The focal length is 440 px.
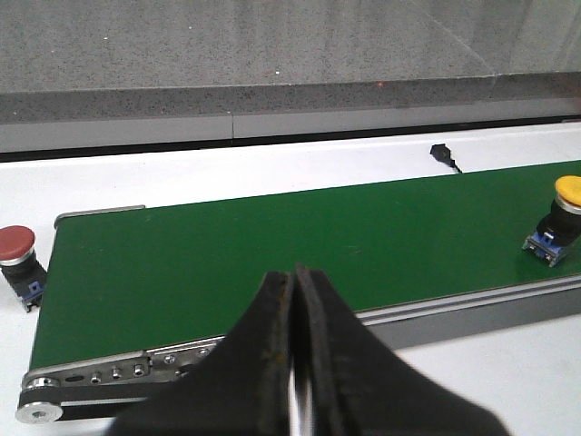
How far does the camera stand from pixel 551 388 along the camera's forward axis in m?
0.388

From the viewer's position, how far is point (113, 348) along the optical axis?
0.317 m

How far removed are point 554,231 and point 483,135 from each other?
0.323m

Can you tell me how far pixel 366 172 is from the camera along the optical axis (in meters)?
0.598

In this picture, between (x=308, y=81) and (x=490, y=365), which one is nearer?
(x=490, y=365)

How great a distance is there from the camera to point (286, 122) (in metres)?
0.618

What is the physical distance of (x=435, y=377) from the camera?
391 mm

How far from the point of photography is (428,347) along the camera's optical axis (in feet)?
1.347

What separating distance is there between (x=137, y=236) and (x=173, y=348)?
118mm

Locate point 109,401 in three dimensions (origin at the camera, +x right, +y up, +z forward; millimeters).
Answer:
(-122, -136, 301)

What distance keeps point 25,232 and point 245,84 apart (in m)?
0.300

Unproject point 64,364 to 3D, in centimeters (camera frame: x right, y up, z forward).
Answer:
(-15.4, -11.3, 30.4)

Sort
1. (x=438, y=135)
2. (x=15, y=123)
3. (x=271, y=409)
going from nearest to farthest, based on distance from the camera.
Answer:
(x=271, y=409), (x=15, y=123), (x=438, y=135)

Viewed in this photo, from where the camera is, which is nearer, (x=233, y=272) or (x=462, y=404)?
(x=462, y=404)

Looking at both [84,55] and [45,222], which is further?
[84,55]

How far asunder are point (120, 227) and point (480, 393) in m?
0.346

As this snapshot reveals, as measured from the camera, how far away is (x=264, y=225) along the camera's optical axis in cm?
41.7

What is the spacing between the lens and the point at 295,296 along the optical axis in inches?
4.43

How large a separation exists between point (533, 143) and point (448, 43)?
199 millimetres

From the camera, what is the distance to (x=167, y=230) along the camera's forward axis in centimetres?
40.5

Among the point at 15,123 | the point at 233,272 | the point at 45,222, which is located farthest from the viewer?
the point at 15,123

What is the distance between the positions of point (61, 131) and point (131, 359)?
14.22 inches

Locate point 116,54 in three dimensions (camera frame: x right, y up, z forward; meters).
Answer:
(-0.226, 0.185, 0.581)
